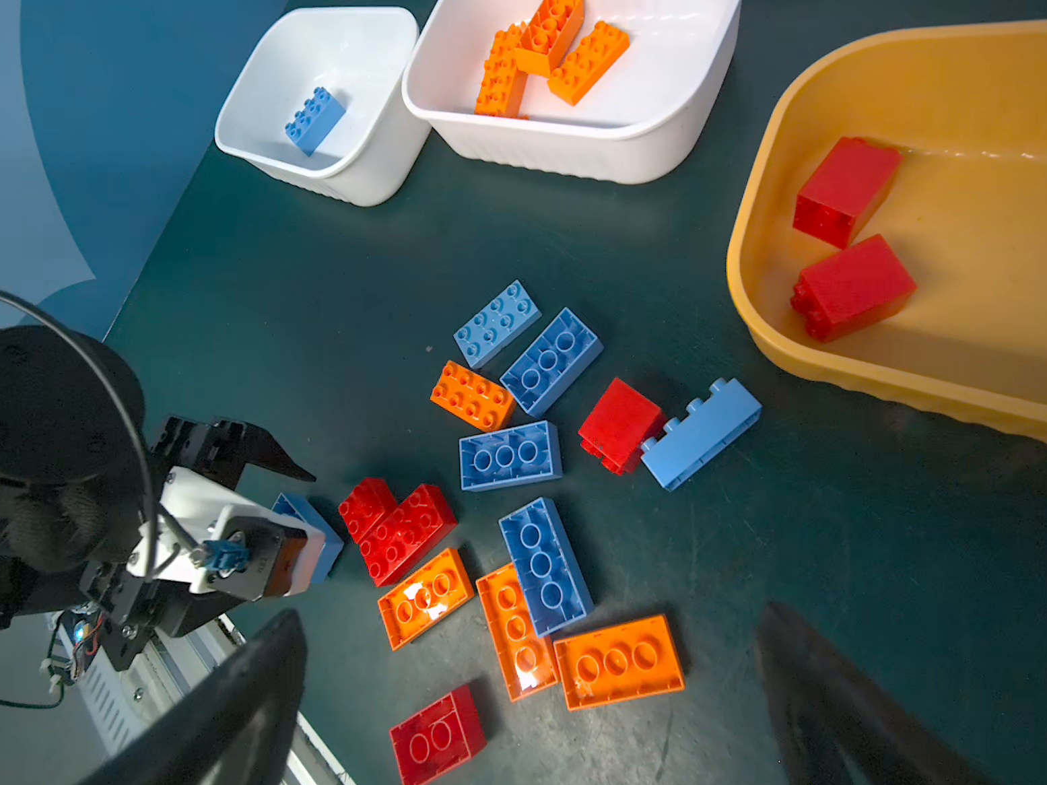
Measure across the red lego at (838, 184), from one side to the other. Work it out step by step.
Real span ≈ 3.7 cm
Opposite edges: (817, 168), (874, 210)
Apparent span = √((874 − 817)² + (210 − 168)²) = 71 px
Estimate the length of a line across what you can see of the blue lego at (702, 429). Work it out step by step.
Real span ≈ 6.3 cm
Opposite edges: (652, 472), (747, 391)
Apparent span = √((747 − 652)² + (472 − 391)²) = 125 px
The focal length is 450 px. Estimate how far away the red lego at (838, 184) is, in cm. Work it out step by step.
Depth = focal length × real span ÷ apparent span = 450 × 3.7 ÷ 71 = 23.5 cm
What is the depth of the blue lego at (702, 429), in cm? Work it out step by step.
Depth = focal length × real span ÷ apparent span = 450 × 6.3 ÷ 125 = 22.7 cm
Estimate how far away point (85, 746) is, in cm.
40.5
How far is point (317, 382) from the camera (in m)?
0.41
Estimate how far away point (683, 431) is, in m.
0.25
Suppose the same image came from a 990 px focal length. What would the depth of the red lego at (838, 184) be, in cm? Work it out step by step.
Depth = focal length × real span ÷ apparent span = 990 × 3.7 ÷ 71 = 51.6 cm
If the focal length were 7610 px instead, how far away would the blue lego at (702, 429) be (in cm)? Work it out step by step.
Depth = focal length × real span ÷ apparent span = 7610 × 6.3 ÷ 125 = 383.5 cm
